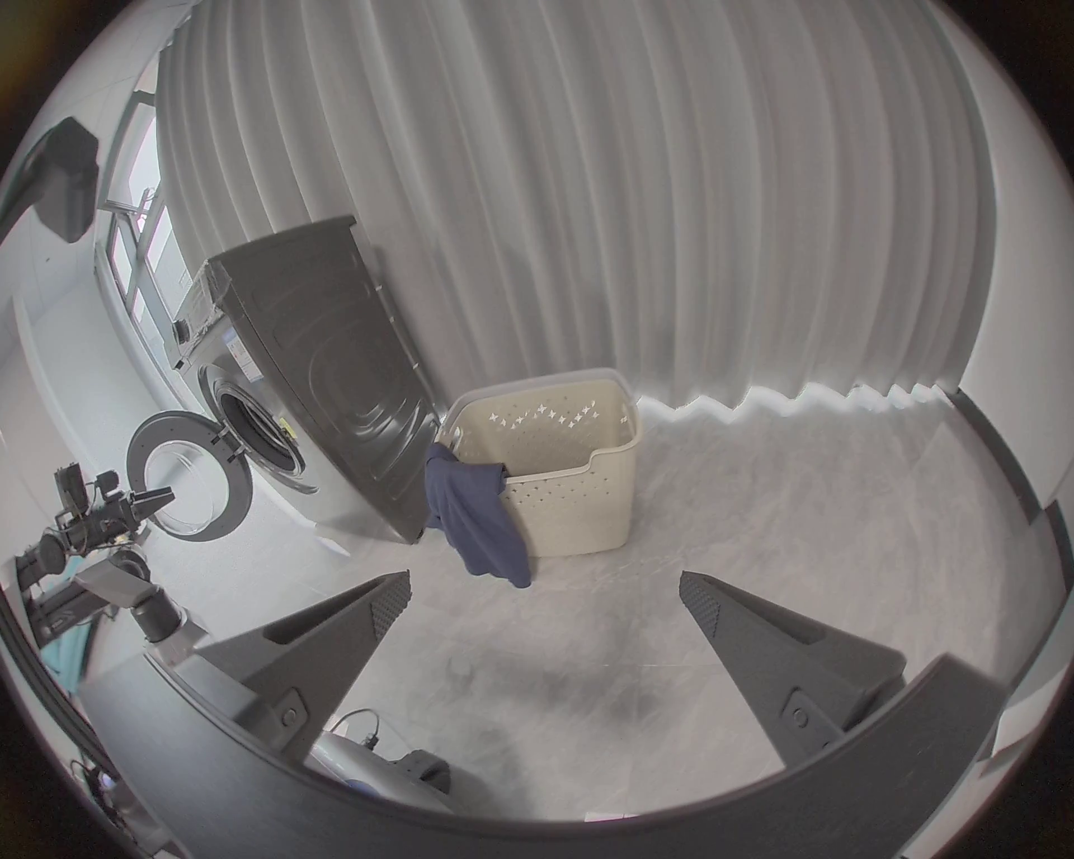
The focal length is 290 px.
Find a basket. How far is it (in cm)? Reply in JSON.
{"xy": [564, 434], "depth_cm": 72.2}
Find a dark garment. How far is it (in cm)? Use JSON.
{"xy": [467, 511], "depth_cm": 47.4}
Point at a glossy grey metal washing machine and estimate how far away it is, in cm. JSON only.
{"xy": [296, 362], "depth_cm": 46.3}
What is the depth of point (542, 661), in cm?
49.4
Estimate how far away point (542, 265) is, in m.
0.712
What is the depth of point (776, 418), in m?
0.816
